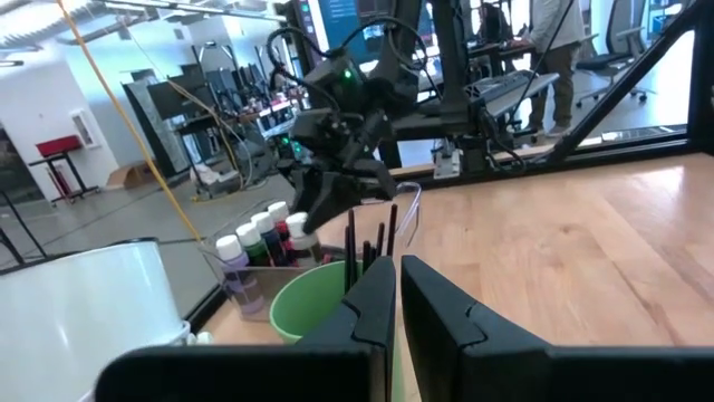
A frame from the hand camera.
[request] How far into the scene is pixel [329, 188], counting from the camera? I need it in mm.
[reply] 435
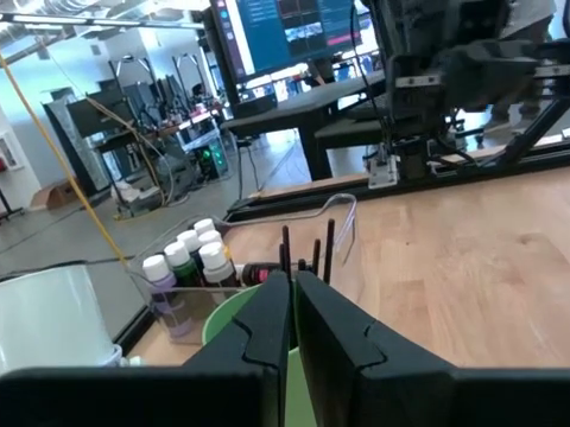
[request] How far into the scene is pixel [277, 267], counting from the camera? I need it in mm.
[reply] 500
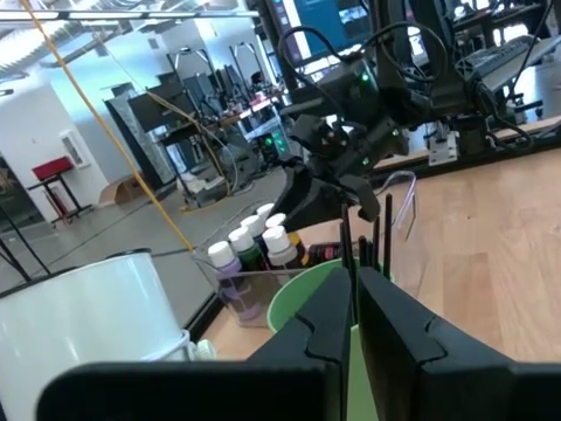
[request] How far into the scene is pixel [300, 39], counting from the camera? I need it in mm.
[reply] 1205
